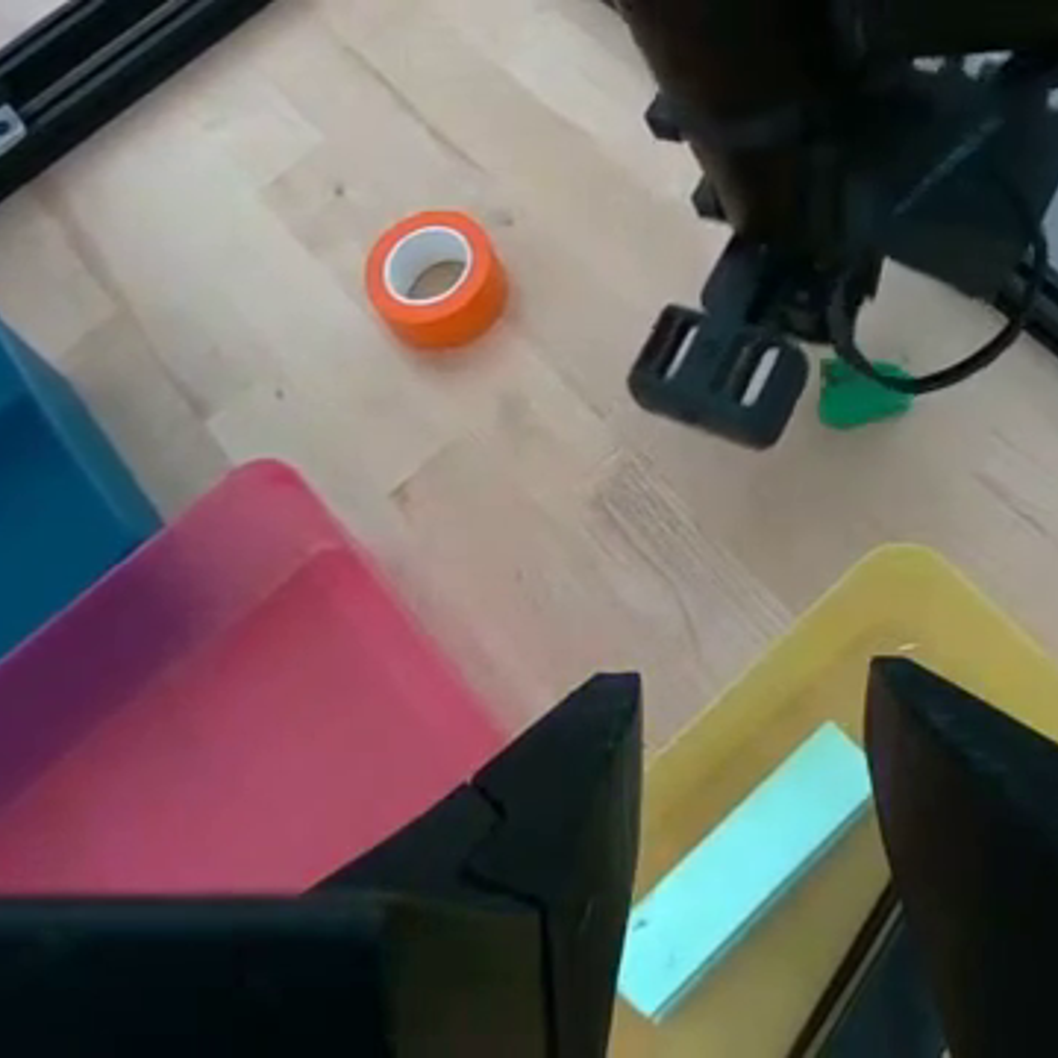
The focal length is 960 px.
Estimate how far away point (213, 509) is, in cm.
36.4
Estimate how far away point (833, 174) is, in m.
0.266
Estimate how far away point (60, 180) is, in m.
0.526
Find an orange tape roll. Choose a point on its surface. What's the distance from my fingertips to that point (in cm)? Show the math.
Where the fingertips would meet: pixel (755, 699), depth: about 10.9 cm
Orange tape roll: pixel (436, 239), depth: about 44.7 cm
Forward = object depth - fingertip depth = 44.7 - 10.9 = 33.8 cm
Right of the fingertips: about -11.7 cm
Down from the fingertips: about -15.8 cm
Straight-line distance = sqrt(forward^2 + right^2 + down^2) = sqrt(33.8^2 + (-11.7)^2 + (-15.8)^2) = 39.1 cm
